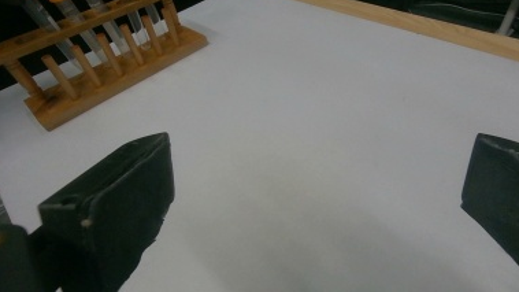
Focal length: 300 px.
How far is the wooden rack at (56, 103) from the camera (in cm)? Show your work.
Physical size ≈ 20.9 cm
Edge pixels: (24, 87), (174, 10)
Size in pixels = √((174 - 24)² + (87 - 10)²) = 169 px
Distance = focal length × physical size / size in pixels = 300 × 20.9 / 169 = 37.1 cm
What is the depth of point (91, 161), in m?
0.311
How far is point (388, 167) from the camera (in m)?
0.272
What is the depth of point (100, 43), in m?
0.370
